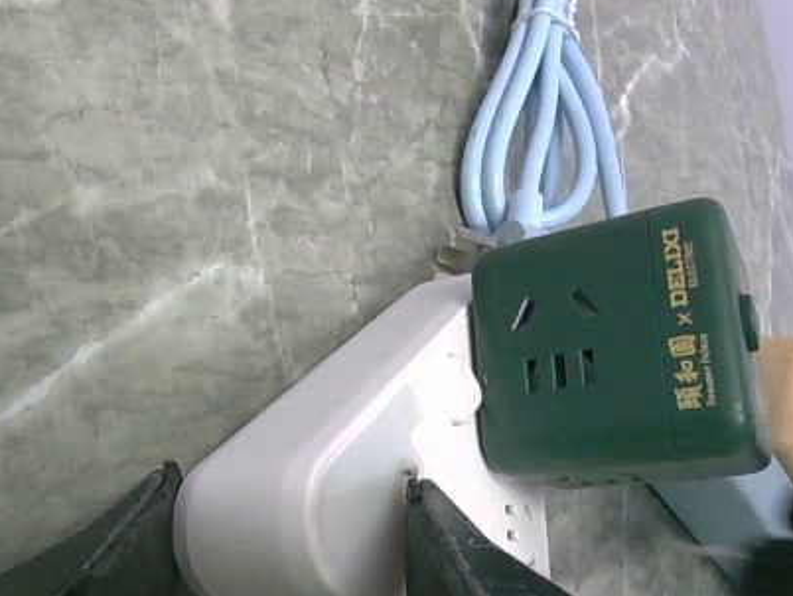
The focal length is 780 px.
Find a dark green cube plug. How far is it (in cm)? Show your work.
Position in the image: (616, 330)
Endpoints: (477, 361), (755, 333)
Size in the image = sqrt((755 - 477)**2 + (361 - 333)**2) = 279 px
True size ~ 5.8 cm
Depth = focal length * true size / size in the image = 780 * 5.8 / 279 = 16.2 cm
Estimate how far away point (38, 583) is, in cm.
9.0
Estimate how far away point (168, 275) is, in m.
0.17
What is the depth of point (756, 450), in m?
0.16
